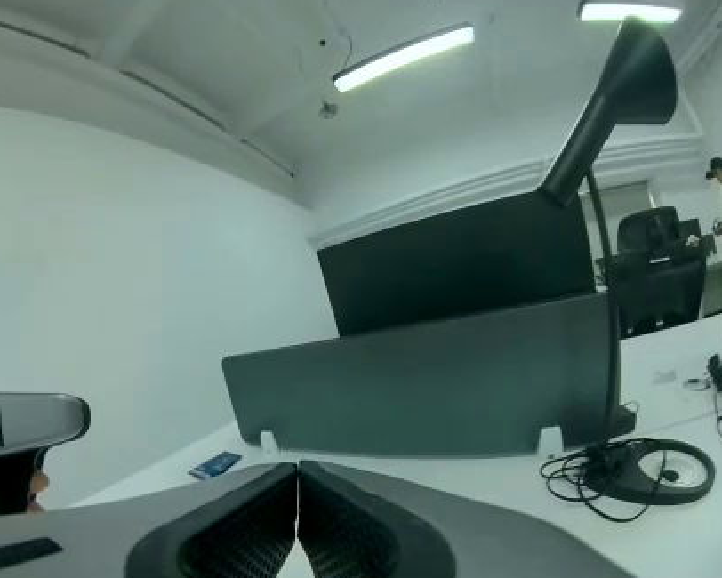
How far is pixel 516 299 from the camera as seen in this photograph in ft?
1.84

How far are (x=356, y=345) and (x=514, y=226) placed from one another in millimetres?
412

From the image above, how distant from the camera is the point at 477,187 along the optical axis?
9.317 ft

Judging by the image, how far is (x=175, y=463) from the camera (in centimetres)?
49.8

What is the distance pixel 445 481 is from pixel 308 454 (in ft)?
1.00

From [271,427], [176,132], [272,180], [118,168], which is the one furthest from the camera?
[272,180]

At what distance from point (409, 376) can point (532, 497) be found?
26.6cm

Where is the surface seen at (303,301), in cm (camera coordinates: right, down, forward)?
(-59.8, 12.3, 275.9)

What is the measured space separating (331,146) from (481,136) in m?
1.86

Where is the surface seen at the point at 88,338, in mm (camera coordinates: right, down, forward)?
(-1235, 189, 825)

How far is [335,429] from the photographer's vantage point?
19.67 inches

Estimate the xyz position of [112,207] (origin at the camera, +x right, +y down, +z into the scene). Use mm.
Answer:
(-1354, -527, 1111)

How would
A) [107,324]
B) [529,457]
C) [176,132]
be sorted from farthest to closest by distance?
[176,132] > [107,324] > [529,457]

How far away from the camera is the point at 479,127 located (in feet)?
9.49

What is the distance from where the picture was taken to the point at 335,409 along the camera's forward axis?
0.50m

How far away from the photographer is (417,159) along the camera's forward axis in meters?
3.15

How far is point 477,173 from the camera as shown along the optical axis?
2728 mm

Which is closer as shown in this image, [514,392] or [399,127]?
[514,392]

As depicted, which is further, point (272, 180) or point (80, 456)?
point (272, 180)

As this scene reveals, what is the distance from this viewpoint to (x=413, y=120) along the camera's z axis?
3.14m

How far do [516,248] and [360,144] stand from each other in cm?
335.9

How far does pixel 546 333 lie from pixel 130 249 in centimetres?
176.5
